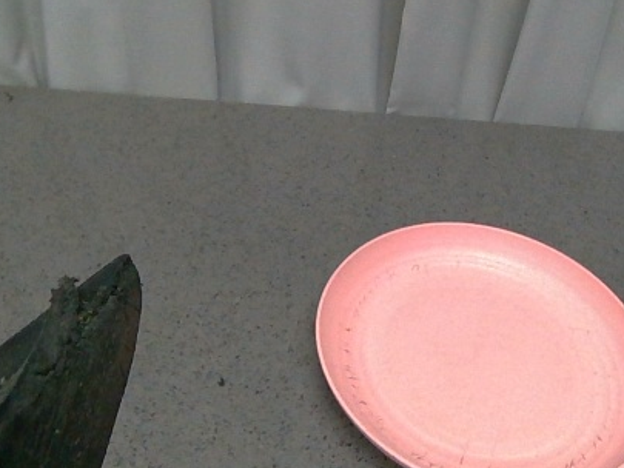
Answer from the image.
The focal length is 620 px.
Give the depth of the plate seen at x=479, y=354 relative to the camera. (in centimetres) Roughly is fine.
=> 43 centimetres
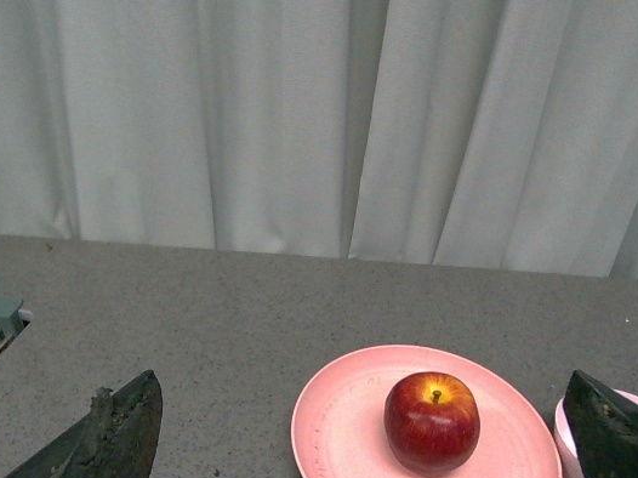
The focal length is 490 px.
Give the depth of the apple relative to the camera. (in centimetres) Roughly is fine.
=> 37 centimetres
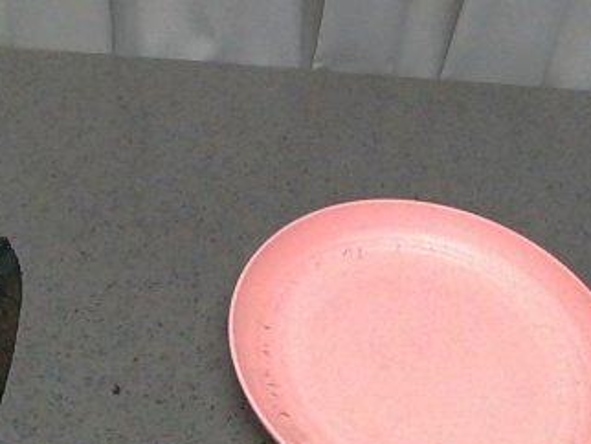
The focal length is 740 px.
Give the depth of the plate seen at x=421, y=355 relative to the camera. (in centimetres) Roughly is fine.
=> 43 centimetres
